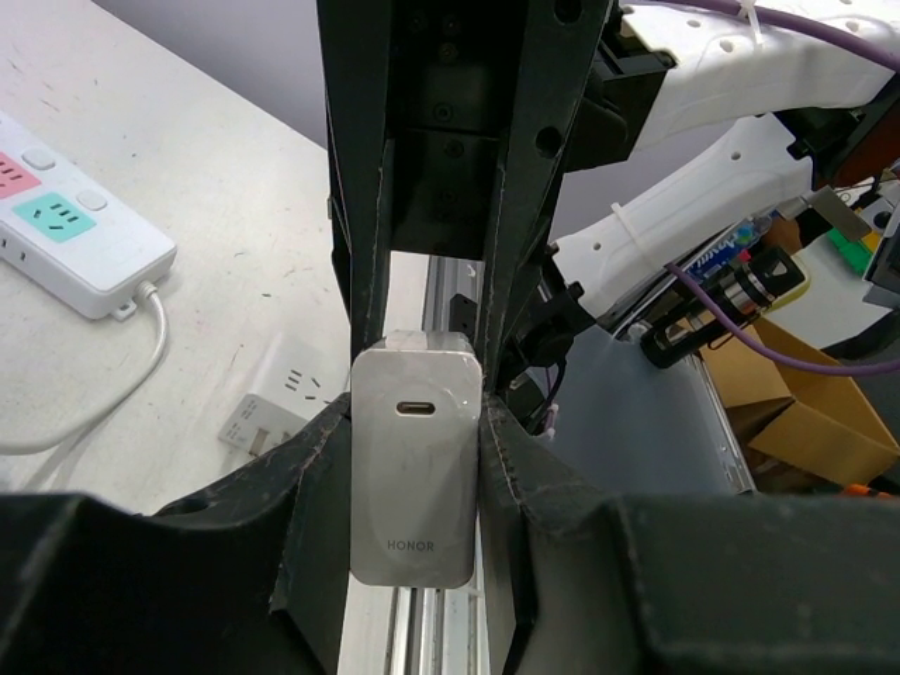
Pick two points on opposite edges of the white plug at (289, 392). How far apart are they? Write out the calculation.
Actual size ~ 7.9 cm
Opposite edges: (251, 453), (317, 350)
Size in pixels = sqrt((317 - 251)**2 + (453 - 350)**2) = 122 px
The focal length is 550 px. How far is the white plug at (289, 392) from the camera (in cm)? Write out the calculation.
Depth = focal length * actual size / size in pixels = 550 * 7.9 / 122 = 35.6 cm
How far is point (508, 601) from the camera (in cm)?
8.0
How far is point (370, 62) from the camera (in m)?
0.147
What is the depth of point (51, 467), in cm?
29.7
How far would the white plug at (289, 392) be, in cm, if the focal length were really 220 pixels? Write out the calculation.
Depth = focal length * actual size / size in pixels = 220 * 7.9 / 122 = 14.2 cm
